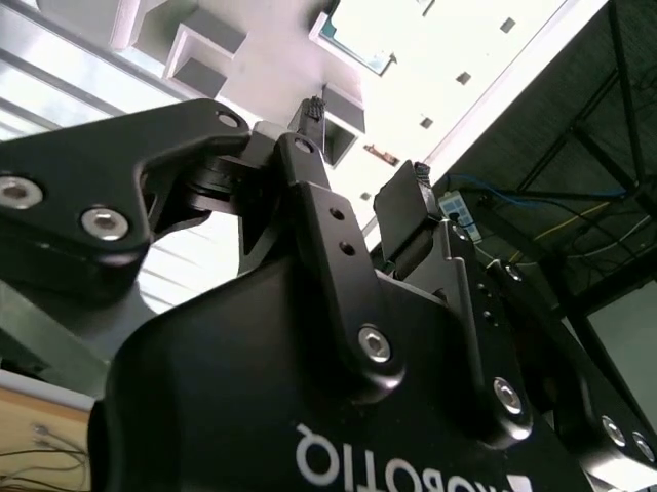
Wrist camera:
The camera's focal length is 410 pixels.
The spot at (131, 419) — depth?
Depth: 5.2 cm.
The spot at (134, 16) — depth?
Depth: 13.5 cm.
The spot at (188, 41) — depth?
Depth: 24.3 cm.
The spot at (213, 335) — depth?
Depth: 6.5 cm.
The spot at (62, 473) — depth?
Depth: 108.3 cm.
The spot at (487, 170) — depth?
Depth: 122.0 cm.
